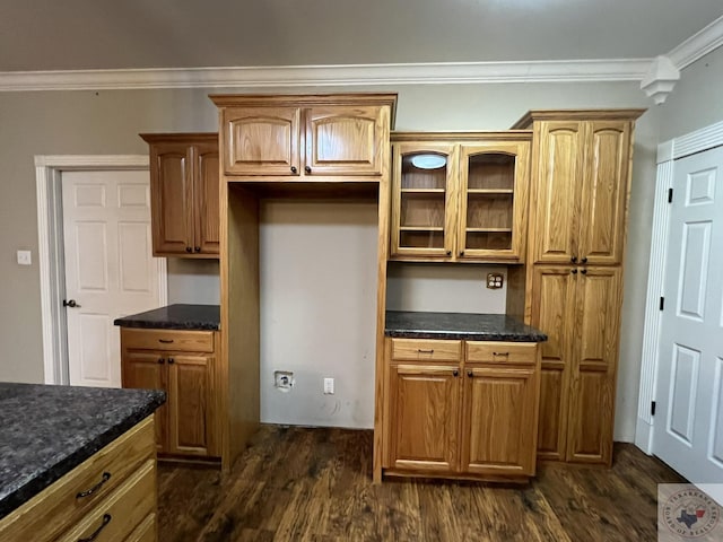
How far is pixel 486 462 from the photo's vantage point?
2113mm

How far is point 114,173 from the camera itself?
9.30 ft

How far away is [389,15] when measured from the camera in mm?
2002

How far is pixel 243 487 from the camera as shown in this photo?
6.97ft

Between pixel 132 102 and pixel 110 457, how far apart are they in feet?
8.90

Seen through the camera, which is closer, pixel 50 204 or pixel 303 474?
pixel 303 474

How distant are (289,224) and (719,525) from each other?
9.97ft

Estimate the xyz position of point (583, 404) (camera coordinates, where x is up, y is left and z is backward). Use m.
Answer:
(-0.86, -1.42, -2.31)

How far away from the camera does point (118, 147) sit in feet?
9.11

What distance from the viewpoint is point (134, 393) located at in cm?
122

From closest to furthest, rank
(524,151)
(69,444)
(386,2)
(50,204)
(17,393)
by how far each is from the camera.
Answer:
1. (69,444)
2. (17,393)
3. (386,2)
4. (524,151)
5. (50,204)

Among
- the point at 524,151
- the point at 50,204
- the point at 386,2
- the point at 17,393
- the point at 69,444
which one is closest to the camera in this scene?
the point at 69,444

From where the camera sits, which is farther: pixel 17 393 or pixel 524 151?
pixel 524 151

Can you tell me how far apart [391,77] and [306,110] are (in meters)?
0.88

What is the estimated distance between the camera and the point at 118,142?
2773 millimetres

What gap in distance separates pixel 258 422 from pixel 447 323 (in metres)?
1.66

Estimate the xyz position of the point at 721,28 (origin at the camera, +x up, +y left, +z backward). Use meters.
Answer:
(1.34, -1.99, -2.00)

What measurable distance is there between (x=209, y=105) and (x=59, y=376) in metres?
2.49

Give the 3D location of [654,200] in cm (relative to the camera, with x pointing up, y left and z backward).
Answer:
(49, -202, -249)

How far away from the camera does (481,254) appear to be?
2303 millimetres

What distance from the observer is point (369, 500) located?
2.03 metres

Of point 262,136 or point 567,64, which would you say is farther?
point 567,64

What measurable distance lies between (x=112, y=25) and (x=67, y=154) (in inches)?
47.3
